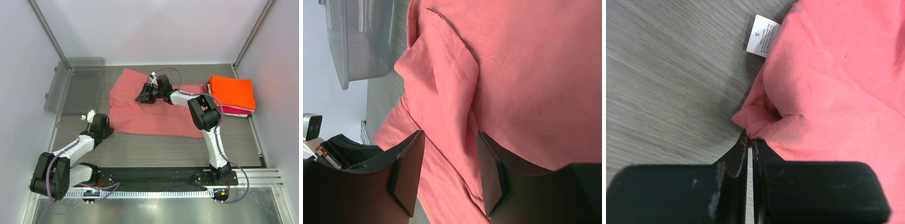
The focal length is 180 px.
gripper has to go left to reach the tray @ <359, 37>?
Answer: yep
How far are the gripper fingertips from the cloth @ <452, 107>? Give it in millimeters.
Answer: 25 mm
Robot self-check: advance 90 mm in gripper direction; still short of the tray @ <359, 37>?
Answer: yep
